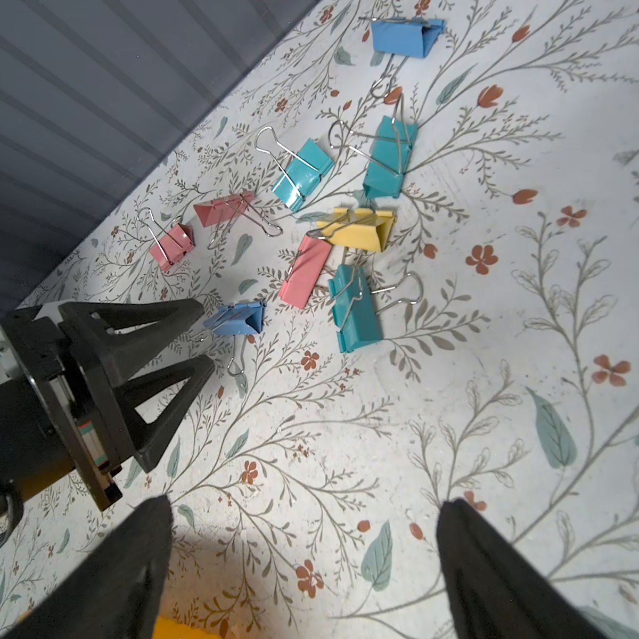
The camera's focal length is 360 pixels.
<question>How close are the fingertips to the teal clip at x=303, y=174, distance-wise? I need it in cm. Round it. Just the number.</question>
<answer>26</answer>
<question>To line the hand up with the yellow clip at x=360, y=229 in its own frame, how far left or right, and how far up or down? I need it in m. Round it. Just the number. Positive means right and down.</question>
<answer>[0.03, -0.03]</answer>
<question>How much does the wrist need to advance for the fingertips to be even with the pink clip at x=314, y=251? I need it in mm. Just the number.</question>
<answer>205</answer>
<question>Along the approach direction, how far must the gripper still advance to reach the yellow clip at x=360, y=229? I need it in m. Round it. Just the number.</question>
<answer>0.18</answer>
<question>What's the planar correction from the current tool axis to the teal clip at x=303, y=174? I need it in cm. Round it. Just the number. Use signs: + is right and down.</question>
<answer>[-1, -5]</answer>
